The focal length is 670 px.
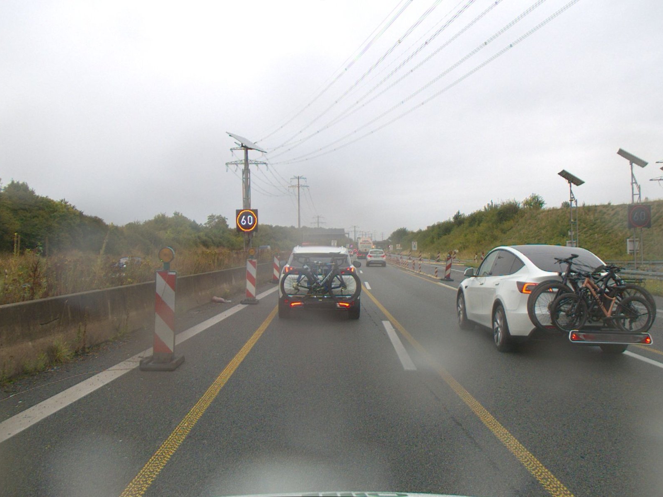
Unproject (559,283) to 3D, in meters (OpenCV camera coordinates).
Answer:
(3.05, 0.45, 9.01)

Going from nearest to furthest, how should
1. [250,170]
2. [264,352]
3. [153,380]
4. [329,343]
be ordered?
1. [153,380]
2. [264,352]
3. [329,343]
4. [250,170]

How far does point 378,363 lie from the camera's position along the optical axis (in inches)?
356

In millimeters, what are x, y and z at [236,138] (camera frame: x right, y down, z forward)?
(-4811, -5340, 33841)

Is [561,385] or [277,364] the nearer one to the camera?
[561,385]

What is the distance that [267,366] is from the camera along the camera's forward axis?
28.6 ft

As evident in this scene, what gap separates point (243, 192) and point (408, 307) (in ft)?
60.5

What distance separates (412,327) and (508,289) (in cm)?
347

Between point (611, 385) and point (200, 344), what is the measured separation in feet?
19.6

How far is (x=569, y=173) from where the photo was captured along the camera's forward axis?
42.5m

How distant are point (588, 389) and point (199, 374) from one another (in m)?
4.55

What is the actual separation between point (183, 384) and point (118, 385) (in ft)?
2.89

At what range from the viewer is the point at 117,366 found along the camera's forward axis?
8.51 meters

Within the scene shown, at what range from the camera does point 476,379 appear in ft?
26.6

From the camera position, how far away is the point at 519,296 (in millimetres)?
9650

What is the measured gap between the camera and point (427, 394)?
7.09 m

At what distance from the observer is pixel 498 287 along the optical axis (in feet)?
35.3

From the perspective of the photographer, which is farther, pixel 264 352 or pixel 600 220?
pixel 600 220

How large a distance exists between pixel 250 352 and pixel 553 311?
4314mm

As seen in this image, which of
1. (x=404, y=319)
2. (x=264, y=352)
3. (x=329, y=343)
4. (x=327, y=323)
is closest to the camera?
(x=264, y=352)

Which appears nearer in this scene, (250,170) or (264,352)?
(264,352)

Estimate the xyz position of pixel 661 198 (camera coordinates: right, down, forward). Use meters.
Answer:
(33.32, -4.82, 68.15)

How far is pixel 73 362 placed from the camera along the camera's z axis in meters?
8.76
